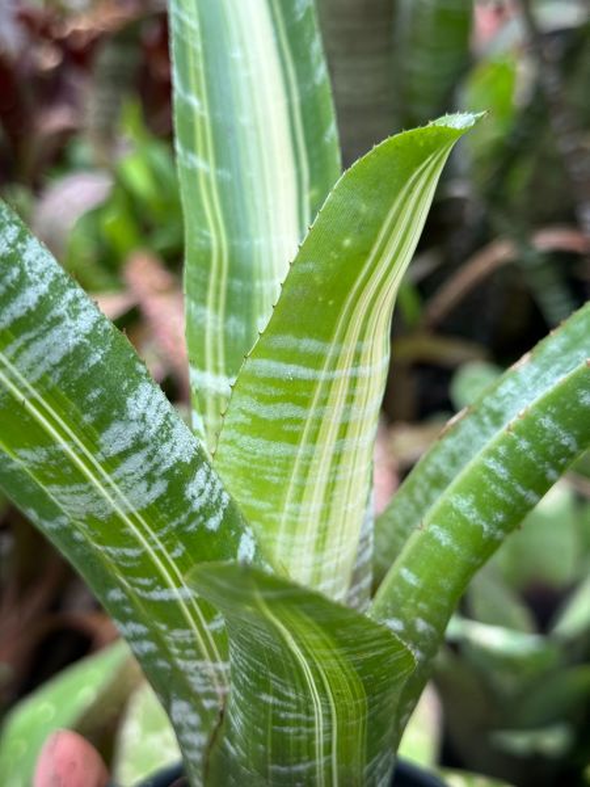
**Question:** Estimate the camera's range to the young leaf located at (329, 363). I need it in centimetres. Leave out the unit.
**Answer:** 49.2

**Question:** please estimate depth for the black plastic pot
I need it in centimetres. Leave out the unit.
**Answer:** 64.6

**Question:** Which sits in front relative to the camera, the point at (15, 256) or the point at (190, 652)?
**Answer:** point at (15, 256)

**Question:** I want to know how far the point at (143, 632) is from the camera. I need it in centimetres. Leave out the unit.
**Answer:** 53.1

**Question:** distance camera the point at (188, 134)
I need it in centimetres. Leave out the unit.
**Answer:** 59.4

